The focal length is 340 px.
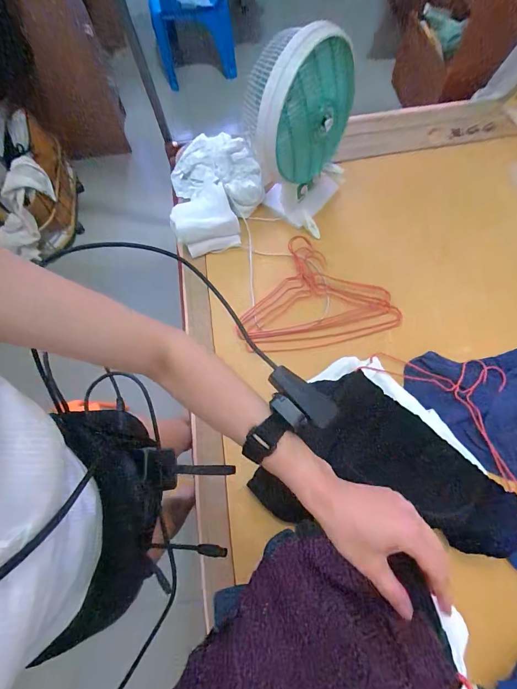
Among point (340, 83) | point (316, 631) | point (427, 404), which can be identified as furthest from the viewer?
point (427, 404)

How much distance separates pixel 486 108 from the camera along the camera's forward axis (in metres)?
1.08

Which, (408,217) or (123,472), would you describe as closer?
(123,472)

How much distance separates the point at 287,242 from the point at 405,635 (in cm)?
83.1

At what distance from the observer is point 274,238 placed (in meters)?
0.95

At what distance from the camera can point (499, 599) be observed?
701 mm

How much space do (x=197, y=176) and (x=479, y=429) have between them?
3.257 feet

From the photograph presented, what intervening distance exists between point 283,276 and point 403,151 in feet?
2.06

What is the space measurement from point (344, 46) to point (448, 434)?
80.7 centimetres

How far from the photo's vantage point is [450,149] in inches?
42.98

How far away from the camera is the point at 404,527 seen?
0.919ft

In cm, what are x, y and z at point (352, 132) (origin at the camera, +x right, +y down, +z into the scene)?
(29.2, -65.8, 106.7)

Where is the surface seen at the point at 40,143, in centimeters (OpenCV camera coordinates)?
(-91.3, -84.3, 143.8)

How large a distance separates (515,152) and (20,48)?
5.379ft

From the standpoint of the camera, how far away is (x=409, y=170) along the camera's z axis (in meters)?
1.12

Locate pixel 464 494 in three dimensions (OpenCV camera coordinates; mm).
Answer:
(404, 294, 674)

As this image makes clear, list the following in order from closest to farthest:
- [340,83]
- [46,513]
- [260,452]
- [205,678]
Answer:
[46,513] < [260,452] < [205,678] < [340,83]

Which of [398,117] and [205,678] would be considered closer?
[205,678]

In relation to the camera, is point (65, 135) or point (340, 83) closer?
point (340, 83)

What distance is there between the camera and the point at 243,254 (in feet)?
3.13

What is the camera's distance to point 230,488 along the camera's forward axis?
2.514 feet

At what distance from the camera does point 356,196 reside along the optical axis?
3.778 feet

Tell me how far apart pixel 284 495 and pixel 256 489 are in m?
0.06
